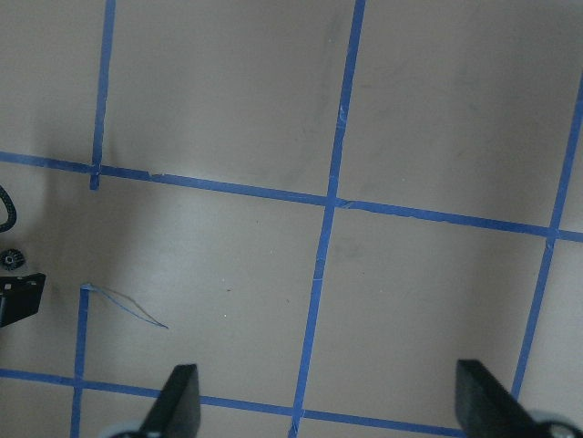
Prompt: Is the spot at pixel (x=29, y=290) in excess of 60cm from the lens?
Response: No

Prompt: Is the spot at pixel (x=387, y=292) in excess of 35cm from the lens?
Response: Yes

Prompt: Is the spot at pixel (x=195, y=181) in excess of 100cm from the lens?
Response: No

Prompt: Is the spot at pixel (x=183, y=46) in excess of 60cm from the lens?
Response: No

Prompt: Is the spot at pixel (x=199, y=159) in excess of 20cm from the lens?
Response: Yes

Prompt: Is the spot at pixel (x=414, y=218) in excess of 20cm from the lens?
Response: Yes

